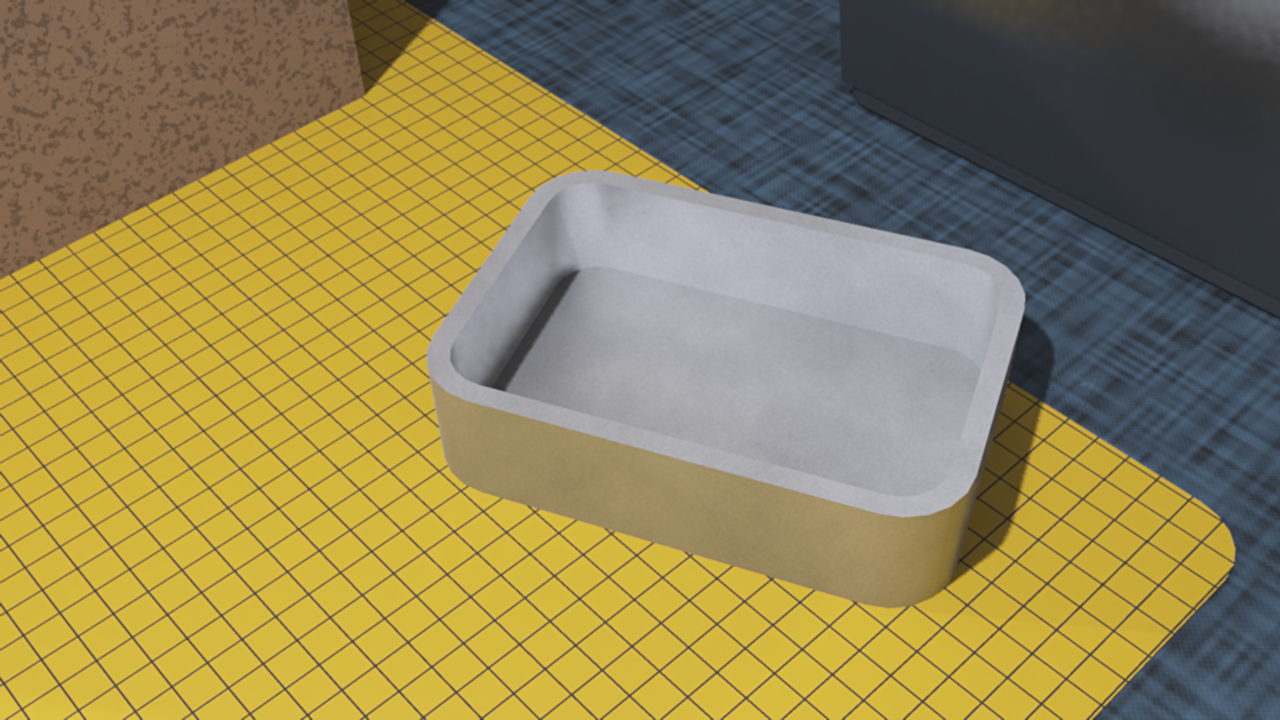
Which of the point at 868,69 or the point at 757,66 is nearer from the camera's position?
the point at 868,69

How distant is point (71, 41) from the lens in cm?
40.2

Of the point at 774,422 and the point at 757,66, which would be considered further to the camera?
the point at 757,66

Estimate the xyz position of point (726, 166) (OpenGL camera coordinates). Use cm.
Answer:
(2.8, 6.2, -45.6)

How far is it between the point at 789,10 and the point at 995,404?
9.33 inches

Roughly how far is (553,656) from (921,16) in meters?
0.224

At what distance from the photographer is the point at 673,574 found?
1.119 ft

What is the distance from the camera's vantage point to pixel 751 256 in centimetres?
39.3

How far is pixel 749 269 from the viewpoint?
39.6cm

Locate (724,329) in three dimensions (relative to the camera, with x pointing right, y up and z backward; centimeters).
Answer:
(2.4, 0.9, -39.7)

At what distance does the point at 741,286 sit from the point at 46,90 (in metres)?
0.206

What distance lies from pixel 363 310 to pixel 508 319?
5.3 cm

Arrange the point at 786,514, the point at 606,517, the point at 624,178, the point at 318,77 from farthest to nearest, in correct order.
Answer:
the point at 318,77
the point at 624,178
the point at 606,517
the point at 786,514

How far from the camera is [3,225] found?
41.6cm

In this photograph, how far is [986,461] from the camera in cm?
36.3

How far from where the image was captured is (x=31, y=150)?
1.345 feet

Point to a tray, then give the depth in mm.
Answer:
(734, 374), 384 mm

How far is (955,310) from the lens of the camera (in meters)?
0.379
